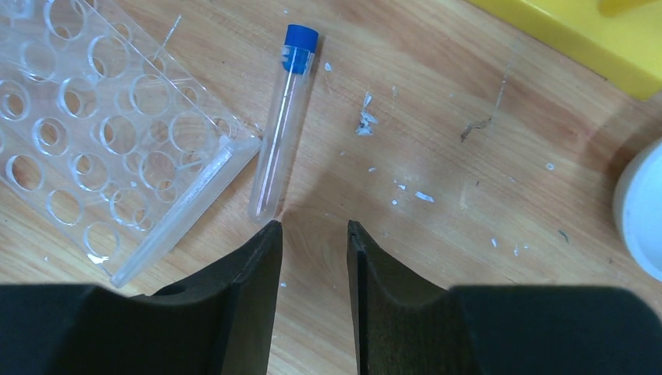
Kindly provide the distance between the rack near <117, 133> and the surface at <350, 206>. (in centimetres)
about 11.2cm

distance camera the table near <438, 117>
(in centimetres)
about 14.2cm

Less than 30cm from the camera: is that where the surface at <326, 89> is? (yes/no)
yes

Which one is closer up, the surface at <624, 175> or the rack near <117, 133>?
the surface at <624, 175>

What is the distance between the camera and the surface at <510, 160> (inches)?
about 5.6in

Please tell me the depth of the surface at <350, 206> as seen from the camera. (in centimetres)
about 15.3cm

